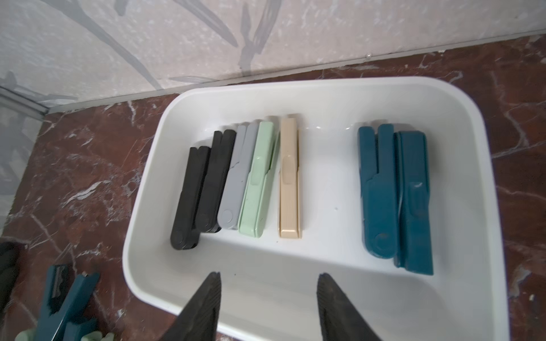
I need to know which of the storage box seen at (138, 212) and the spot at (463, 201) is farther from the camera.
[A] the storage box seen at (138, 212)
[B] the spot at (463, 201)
A

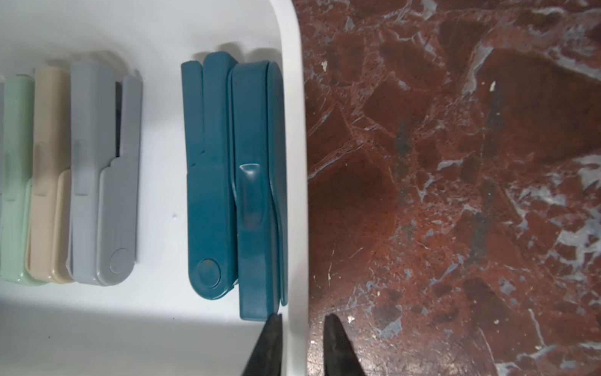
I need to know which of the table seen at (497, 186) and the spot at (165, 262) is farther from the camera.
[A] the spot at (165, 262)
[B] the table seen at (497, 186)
A

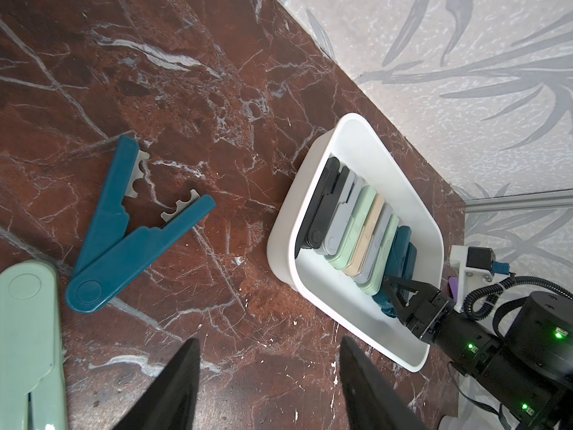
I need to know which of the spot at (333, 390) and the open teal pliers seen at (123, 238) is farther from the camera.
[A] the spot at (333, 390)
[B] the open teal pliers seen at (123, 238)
A

